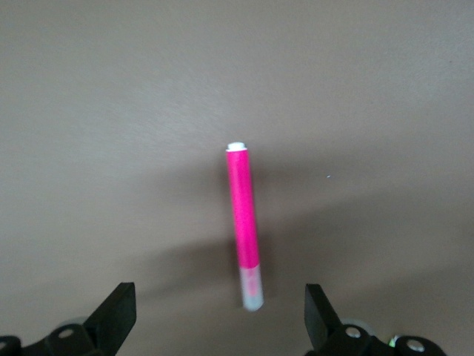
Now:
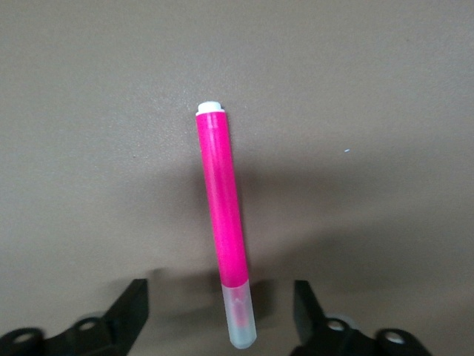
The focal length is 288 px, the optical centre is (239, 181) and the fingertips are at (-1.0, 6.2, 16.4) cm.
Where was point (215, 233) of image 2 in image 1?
[236, 232]
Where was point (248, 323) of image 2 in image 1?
[258, 292]
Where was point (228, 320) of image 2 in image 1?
[243, 291]
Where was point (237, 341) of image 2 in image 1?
[249, 306]
